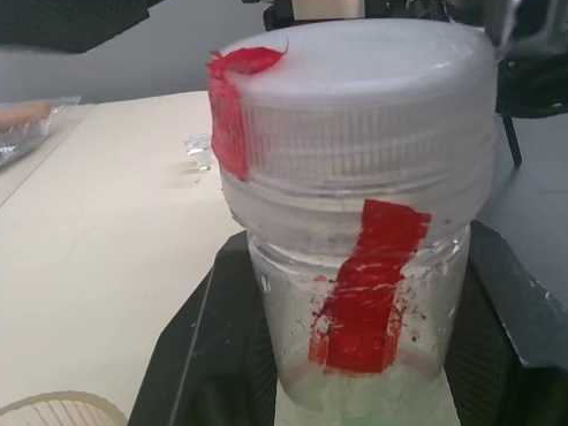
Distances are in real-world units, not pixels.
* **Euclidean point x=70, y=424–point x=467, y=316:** 5.0 in.
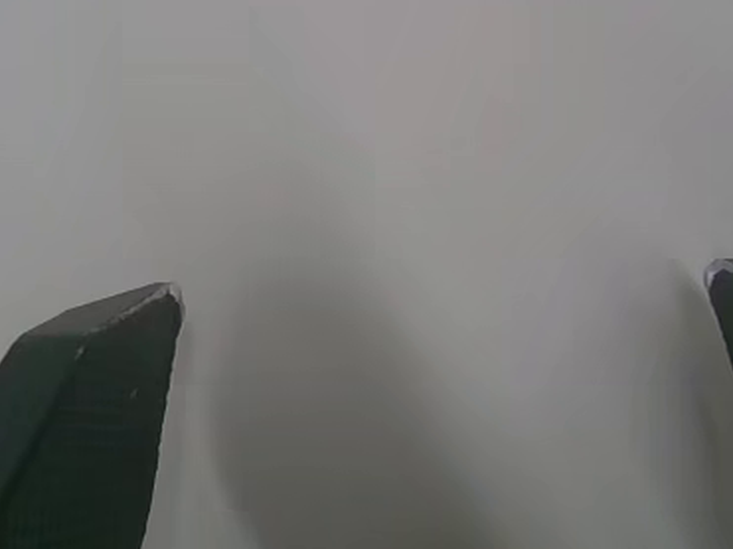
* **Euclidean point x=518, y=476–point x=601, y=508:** 0.4 in.
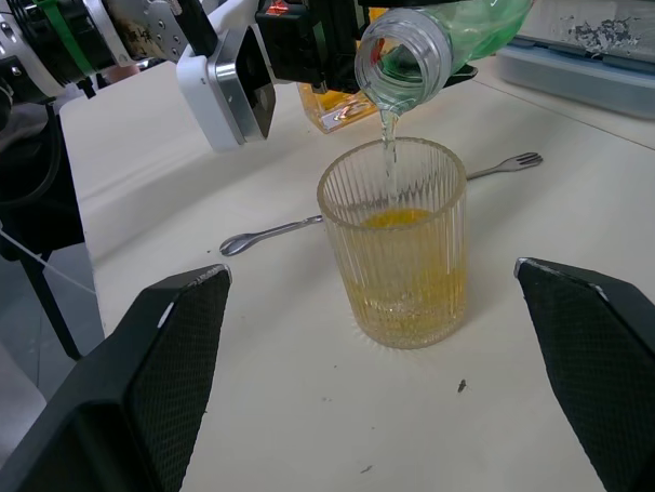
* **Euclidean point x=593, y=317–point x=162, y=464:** 3.0 in.
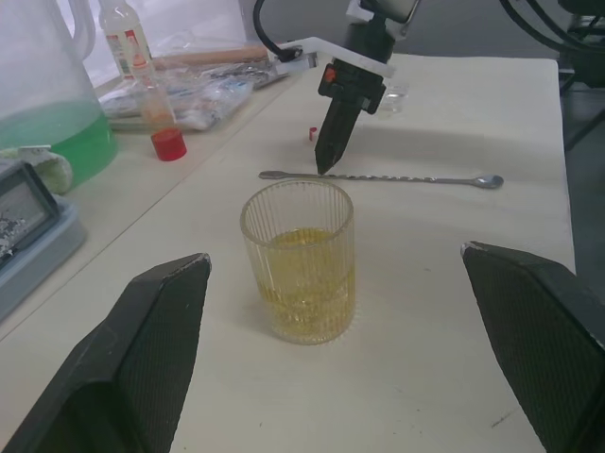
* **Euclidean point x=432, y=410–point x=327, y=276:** 3.6 in.
